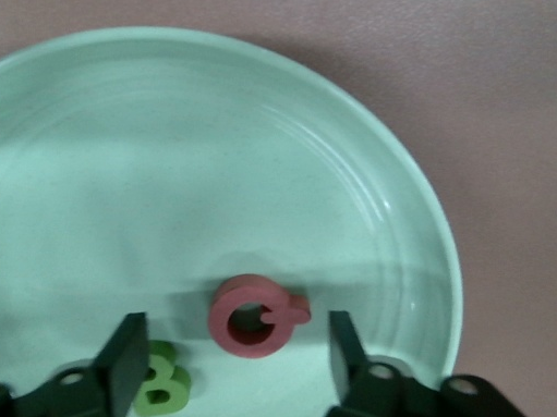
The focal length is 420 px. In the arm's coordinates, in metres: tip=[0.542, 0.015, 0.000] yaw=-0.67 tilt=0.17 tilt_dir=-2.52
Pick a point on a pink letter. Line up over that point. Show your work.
Pink letter: at (252, 318)
Spot straight below the gripper: (237, 328)
Gap right in the picture: about 0.006 m
Gap up in the picture: about 0.004 m
Picture right, in the arm's axes = (cos(yaw), sin(yaw)) = (cos(-0.67), sin(-0.67)) = (0.784, -0.621)
Picture up, in the arm's axes = (-sin(yaw), cos(yaw)) = (0.621, 0.784)
Move = gap right * picture right + gap up * picture up = 0.006 * (0.784, -0.621) + 0.004 * (0.621, 0.784) = (0.007, -0.001) m
Goal = tip + move = (0.542, 0.015) + (0.007, -0.001) = (0.549, 0.014) m
Length of the move = sqrt(0.007^2 + (-0.001)^2) = 0.007 m
Lined up to begin with (within 0.02 m)? 0.007 < 0.02, so yes
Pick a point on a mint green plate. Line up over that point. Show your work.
Mint green plate: at (132, 163)
Spot straight below the gripper: (237, 328)
Gap right in the picture: about -0.034 m
Gap up in the picture: about 0.066 m
Picture right, in the arm's axes = (cos(yaw), sin(yaw)) = (cos(-0.67), sin(-0.67)) = (0.784, -0.621)
Picture up, in the arm's axes = (-sin(yaw), cos(yaw)) = (0.621, 0.784)
Move = gap right * picture right + gap up * picture up = -0.034 * (0.784, -0.621) + 0.066 * (0.621, 0.784) = (0.014, 0.073) m
Goal = tip + move = (0.542, 0.015) + (0.014, 0.073) = (0.556, 0.088) m
Length of the move = sqrt(0.014^2 + 0.073^2) = 0.074 m
Lined up to begin with (within 0.02 m)? 0.074 >= 0.02, so no
